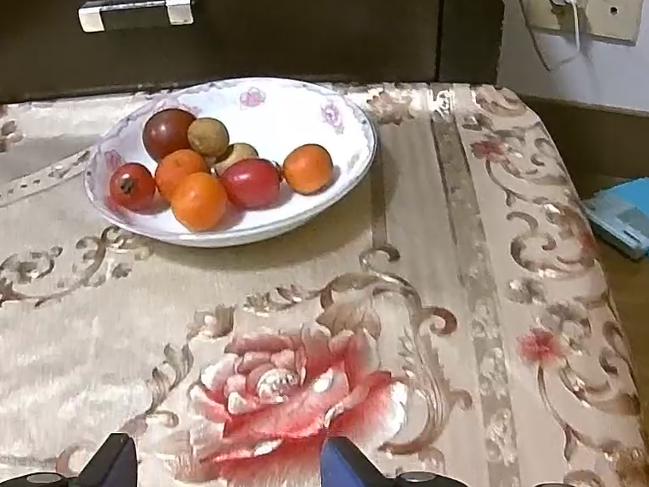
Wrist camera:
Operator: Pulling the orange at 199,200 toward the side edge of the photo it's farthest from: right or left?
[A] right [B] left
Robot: [A] right
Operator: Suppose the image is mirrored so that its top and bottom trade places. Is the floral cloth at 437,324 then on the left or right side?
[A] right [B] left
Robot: [A] right
